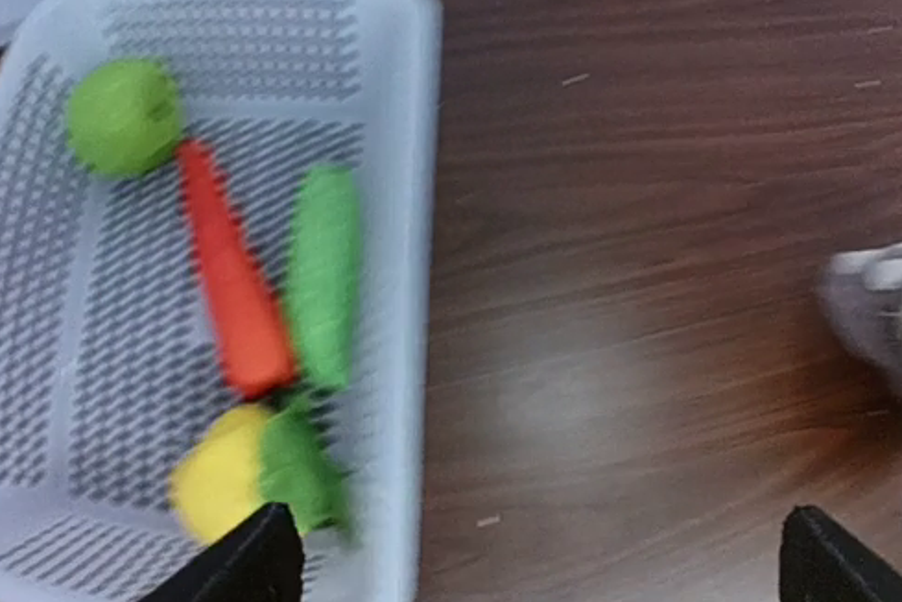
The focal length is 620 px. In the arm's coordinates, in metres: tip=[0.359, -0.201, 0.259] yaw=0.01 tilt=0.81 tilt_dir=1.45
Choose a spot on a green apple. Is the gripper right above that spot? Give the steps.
Green apple: pixel (124, 117)
Going straight down, the gripper lands at: (479, 486)
Offset right in the picture ≈ -0.219 m
Offset up in the picture ≈ 0.184 m
Picture right, in the arm's axes = (cos(yaw), sin(yaw)) = (cos(0.01), sin(0.01)) = (1.000, 0.010)
Picture up, in the arm's axes = (-sin(yaw), cos(yaw)) = (-0.010, 1.000)
Move = offset right × picture right + offset up × picture up = -0.219 × (1.000, 0.010) + 0.184 × (-0.010, 1.000) = (-0.221, 0.182) m
Target = tip + move = (0.359, -0.201) + (-0.221, 0.182) = (0.138, -0.019) m
Length of the move = √((-0.221)² + 0.182²) = 0.286 m
Lined up (within 0.02 m)? 0.286 ≥ 0.02, so no
